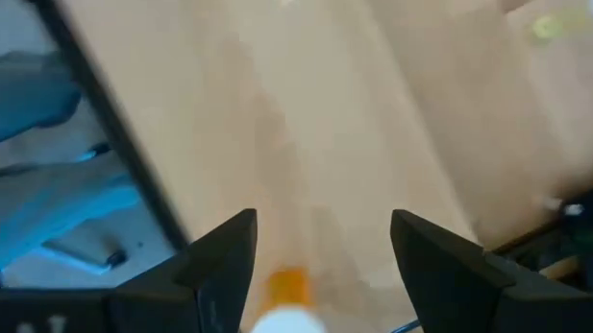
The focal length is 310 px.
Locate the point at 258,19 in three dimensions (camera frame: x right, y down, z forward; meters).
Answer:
(-0.027, -0.104, 0.220)

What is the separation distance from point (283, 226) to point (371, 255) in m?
0.071

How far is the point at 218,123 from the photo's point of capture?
0.747 ft

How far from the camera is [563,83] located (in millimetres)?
268

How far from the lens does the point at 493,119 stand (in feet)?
0.893

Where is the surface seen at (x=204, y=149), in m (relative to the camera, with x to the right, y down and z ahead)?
(-0.068, -0.013, 0.230)

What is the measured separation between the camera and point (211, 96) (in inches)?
8.89

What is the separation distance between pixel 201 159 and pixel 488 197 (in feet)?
0.825

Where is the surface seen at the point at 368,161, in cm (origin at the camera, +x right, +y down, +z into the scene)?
(5.3, -0.4, 23.1)

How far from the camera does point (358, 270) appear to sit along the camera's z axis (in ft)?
0.787

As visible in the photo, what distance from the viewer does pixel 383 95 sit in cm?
22.6

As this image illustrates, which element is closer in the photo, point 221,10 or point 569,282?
point 221,10

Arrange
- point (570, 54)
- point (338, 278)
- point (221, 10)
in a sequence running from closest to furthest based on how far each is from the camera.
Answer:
1. point (221, 10)
2. point (338, 278)
3. point (570, 54)

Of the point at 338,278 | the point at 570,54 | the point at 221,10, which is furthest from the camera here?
the point at 570,54

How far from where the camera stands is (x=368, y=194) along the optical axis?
0.233m

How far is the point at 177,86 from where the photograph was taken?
0.739 feet

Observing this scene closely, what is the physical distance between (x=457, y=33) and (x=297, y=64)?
0.150m

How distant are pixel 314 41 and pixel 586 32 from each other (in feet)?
0.790

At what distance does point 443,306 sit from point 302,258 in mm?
167

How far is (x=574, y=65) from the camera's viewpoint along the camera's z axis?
0.267 meters

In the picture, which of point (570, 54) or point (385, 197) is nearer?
point (385, 197)

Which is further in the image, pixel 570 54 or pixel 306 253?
pixel 570 54

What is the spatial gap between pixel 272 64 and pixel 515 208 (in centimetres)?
25.1
